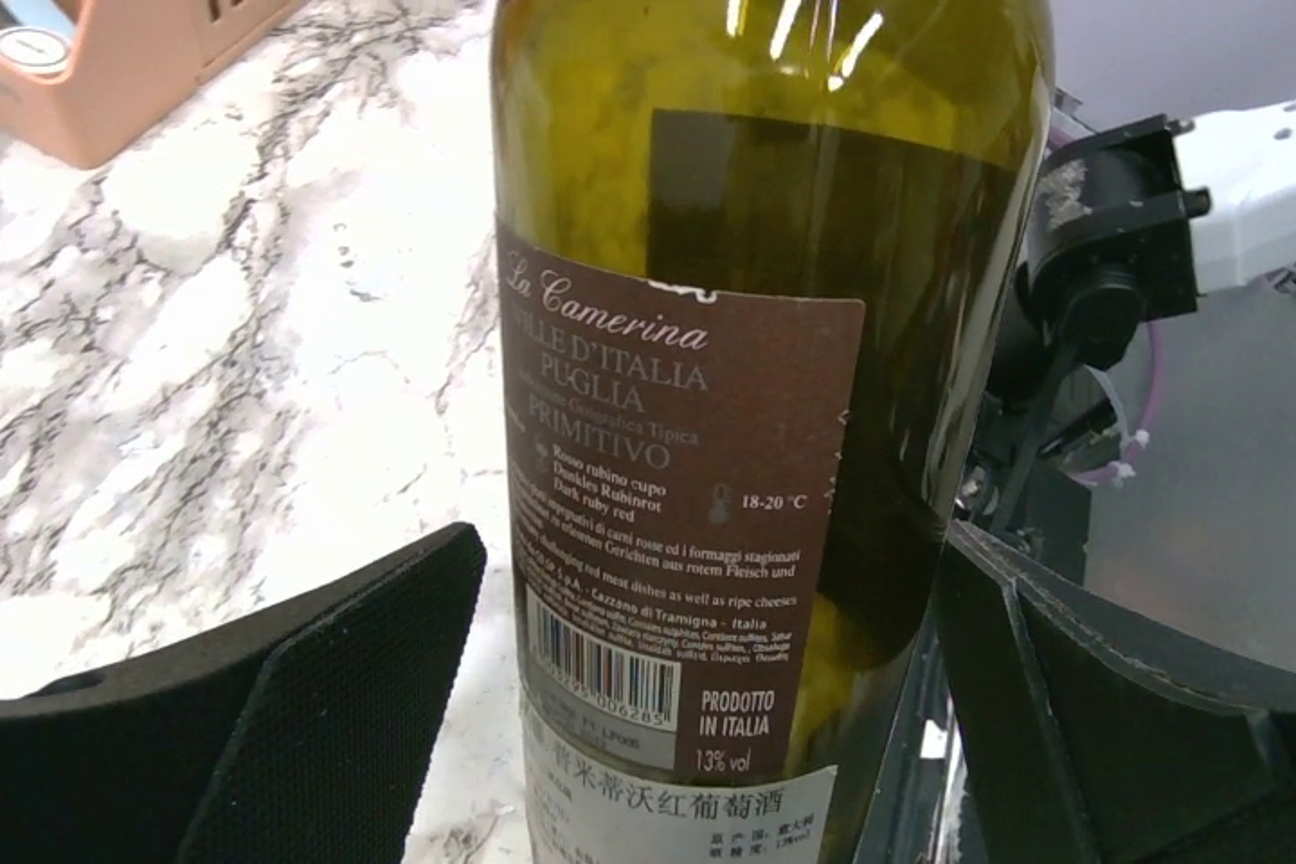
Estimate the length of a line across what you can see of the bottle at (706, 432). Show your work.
Actual size ≈ 6.5 cm
Edge pixels: (508, 432), (969, 432)
Size in pixels = 969 - 508 = 461 px
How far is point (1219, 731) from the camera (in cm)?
6.3
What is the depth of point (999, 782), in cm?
11.3
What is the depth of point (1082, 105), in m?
0.624
